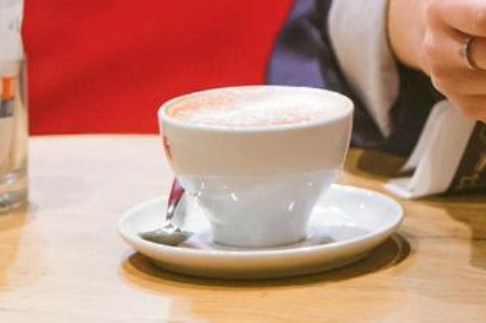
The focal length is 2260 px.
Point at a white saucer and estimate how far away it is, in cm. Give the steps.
Location: (318, 252)
Edge pixels: (129, 244), (402, 220)
Span in the image = √((402 − 129)² + (244 − 220)²) = 274 px
Real span ≈ 14.4 cm
Distance = focal length × real span / span in the image = 2260 × 14.4 / 274 = 118.8 cm
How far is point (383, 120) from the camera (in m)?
1.42
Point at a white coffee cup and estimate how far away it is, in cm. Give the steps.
Location: (257, 157)
Edge pixels: (169, 158), (344, 154)
Span in the image = √((344 − 169)² + (158 − 154)²) = 175 px
Real span ≈ 9.1 cm
Distance = focal length × real span / span in the image = 2260 × 9.1 / 175 = 117.5 cm
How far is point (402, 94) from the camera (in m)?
1.42
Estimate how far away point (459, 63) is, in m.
1.22
